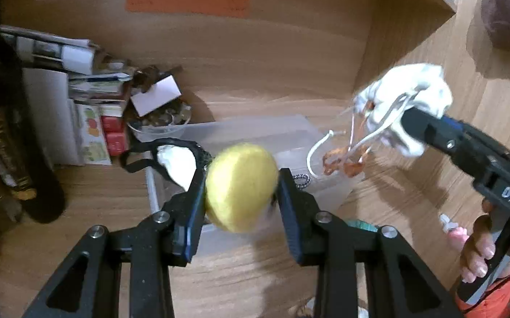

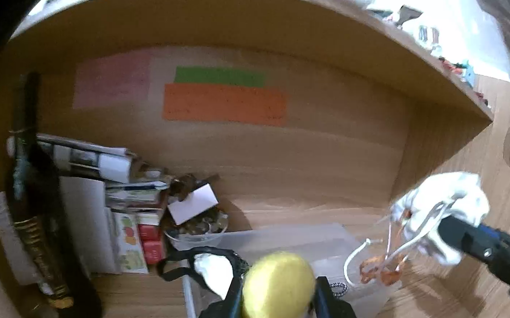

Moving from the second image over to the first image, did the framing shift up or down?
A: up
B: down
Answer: B
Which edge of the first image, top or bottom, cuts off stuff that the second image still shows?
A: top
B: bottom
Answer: A
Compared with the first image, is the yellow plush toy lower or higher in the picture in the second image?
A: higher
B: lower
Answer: B
